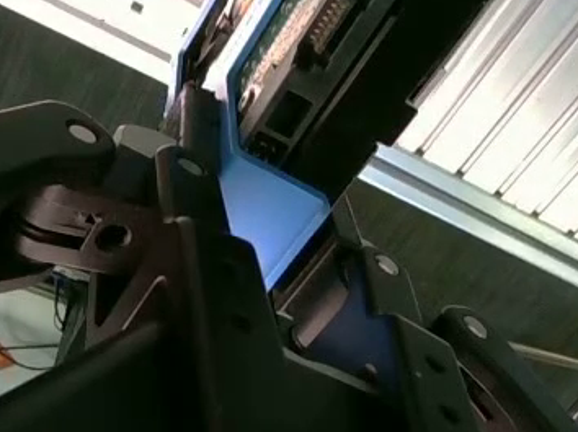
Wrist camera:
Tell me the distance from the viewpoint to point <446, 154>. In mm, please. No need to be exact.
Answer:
511mm.
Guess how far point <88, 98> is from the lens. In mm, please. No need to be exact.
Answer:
1248mm.
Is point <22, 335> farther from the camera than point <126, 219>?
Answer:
Yep.
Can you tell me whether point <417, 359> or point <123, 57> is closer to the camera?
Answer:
Point <417, 359>.
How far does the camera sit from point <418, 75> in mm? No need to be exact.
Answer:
123mm.
